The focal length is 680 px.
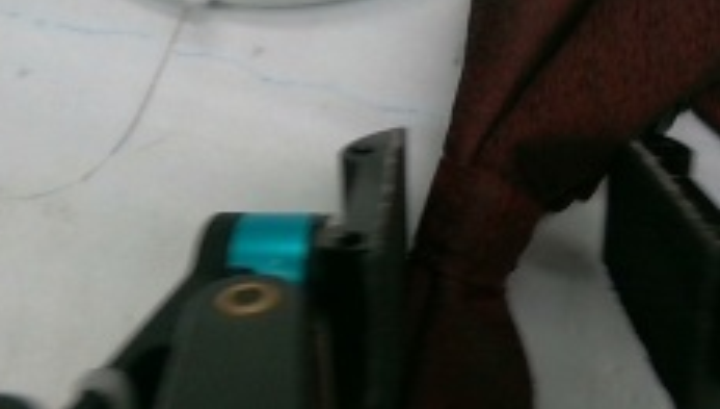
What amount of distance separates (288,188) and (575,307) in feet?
0.176

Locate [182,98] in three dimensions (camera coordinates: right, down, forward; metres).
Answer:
(-0.033, -0.020, 0.131)

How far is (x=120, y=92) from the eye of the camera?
13.4cm

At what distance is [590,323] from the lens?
0.108m

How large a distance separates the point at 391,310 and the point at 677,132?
0.172 feet

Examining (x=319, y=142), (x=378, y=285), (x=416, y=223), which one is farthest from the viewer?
(x=319, y=142)

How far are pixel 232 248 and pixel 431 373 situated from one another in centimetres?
3.2

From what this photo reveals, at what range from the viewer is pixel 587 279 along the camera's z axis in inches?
4.24

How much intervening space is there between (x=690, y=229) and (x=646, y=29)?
3.1 cm

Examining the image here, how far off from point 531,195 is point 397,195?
0.071 feet

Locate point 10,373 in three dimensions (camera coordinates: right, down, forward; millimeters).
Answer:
(-61, 30, 130)

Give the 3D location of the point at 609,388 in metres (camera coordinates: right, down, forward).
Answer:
(0.040, 0.029, 0.106)

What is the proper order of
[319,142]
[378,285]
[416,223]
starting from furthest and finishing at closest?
[319,142], [416,223], [378,285]

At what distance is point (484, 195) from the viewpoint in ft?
0.303

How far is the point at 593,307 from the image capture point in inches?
4.26

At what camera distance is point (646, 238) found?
0.262 ft

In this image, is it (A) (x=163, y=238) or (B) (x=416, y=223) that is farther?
(A) (x=163, y=238)

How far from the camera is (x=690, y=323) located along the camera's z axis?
0.070 metres

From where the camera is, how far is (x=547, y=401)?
108mm

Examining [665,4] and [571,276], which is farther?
[571,276]

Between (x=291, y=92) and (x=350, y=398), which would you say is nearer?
(x=350, y=398)

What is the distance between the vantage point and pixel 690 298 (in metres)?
0.070

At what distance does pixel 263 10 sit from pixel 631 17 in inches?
2.80
